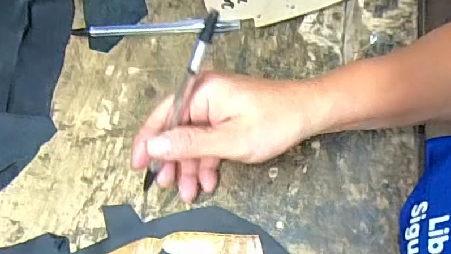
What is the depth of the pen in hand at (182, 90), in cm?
26.9
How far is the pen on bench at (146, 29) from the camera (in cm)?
38.9
